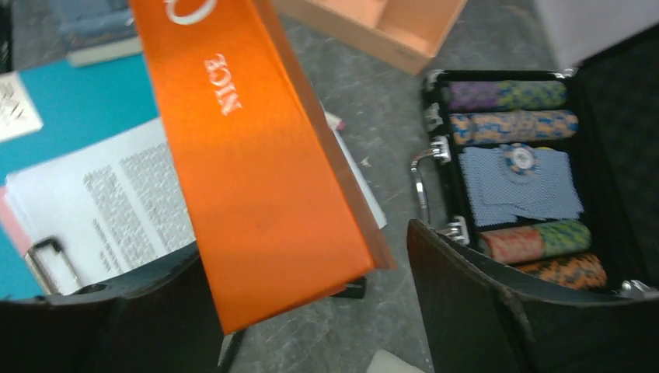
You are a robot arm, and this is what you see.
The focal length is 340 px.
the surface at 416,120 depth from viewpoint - 43.1 cm
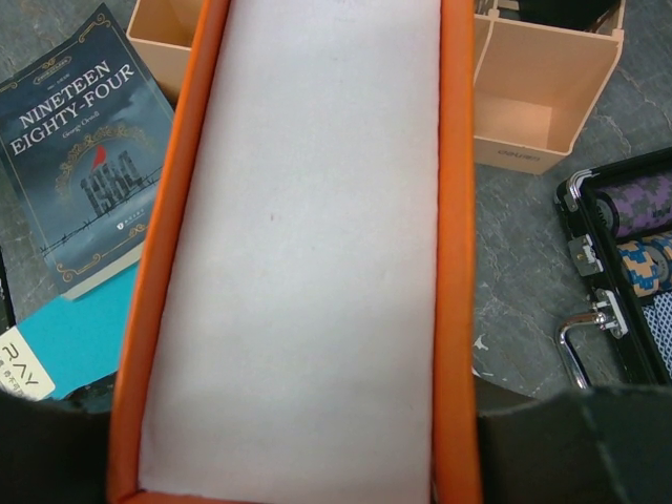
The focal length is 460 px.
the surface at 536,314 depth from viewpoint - 36.3 cm
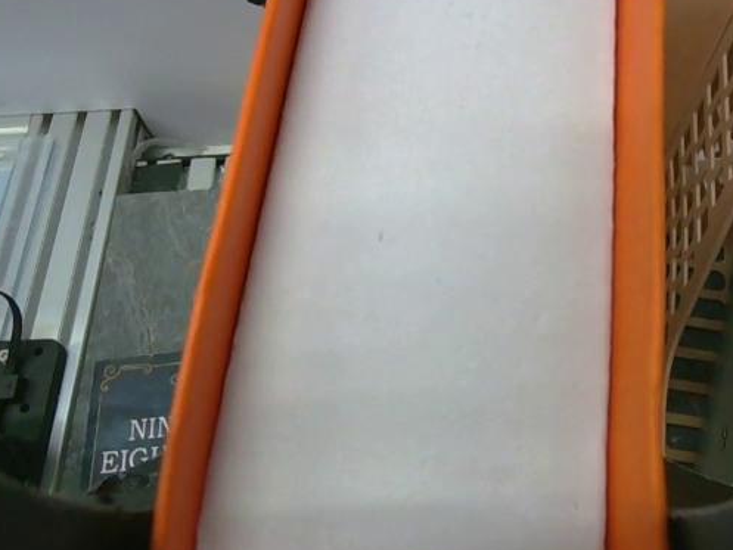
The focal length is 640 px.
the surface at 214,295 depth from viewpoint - 7.8 cm
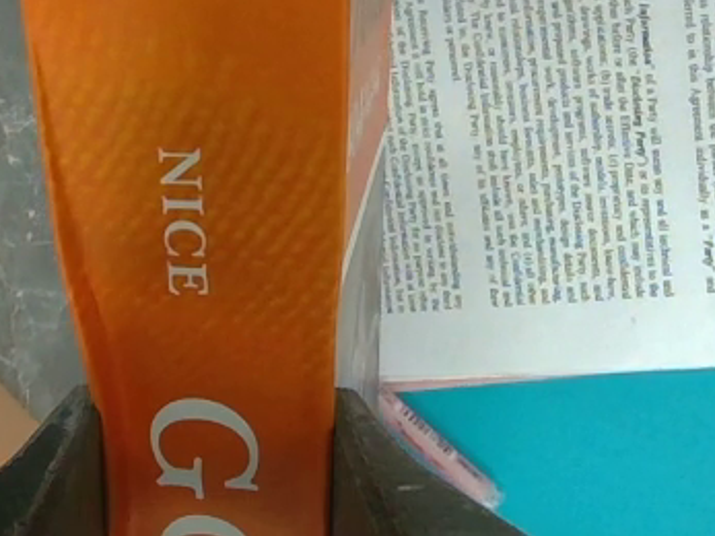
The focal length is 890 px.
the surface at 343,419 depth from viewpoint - 12.3 cm
